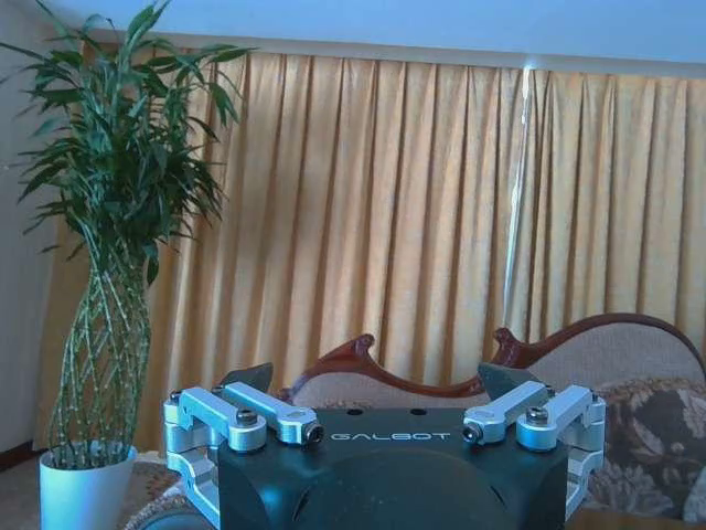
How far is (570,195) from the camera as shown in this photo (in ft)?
7.702

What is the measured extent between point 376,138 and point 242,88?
2.678 ft

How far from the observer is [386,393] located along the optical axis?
68.00 inches

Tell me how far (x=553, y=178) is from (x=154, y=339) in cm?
235.5

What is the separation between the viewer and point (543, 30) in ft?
6.289

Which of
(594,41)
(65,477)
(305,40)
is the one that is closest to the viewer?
(65,477)

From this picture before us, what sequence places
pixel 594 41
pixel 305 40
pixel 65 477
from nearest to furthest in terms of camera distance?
pixel 65 477, pixel 594 41, pixel 305 40

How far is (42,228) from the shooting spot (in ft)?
7.583

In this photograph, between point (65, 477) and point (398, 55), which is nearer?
point (65, 477)

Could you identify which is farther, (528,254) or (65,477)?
(528,254)

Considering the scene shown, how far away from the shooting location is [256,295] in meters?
2.404

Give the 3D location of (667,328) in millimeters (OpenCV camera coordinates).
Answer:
(1267, 236, 1738)

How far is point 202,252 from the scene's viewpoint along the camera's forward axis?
2.420 meters

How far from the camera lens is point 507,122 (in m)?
2.351

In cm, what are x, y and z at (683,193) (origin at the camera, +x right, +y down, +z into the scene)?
(176.7, -41.0, 231.0)

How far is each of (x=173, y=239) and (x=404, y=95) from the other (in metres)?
1.492

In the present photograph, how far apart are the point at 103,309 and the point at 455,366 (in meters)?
1.674

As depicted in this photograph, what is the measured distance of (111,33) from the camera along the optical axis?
2198 millimetres

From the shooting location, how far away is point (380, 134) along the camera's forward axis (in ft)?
7.867

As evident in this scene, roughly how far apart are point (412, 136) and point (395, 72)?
37.8cm

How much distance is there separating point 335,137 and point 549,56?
1.179 metres

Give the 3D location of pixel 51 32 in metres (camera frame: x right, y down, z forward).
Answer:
(-1.584, -1.242, 2.259)

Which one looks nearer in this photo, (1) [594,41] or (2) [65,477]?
(2) [65,477]
